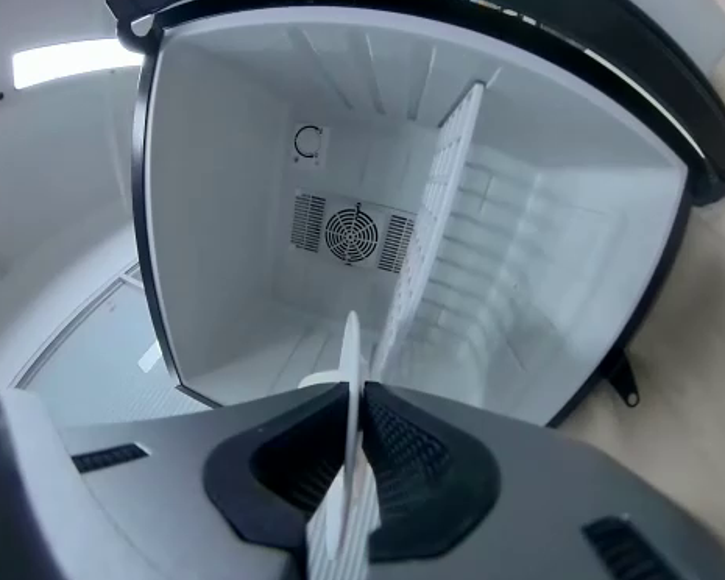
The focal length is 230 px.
When the surface at <247, 200> and the surface at <290, 350> are compared by camera distance, the farther is the surface at <290, 350>.
In this image, the depth of the surface at <159, 342> is roughly 232 mm.
The distance between the lens and the surface at <326, 234> is 356 mm.
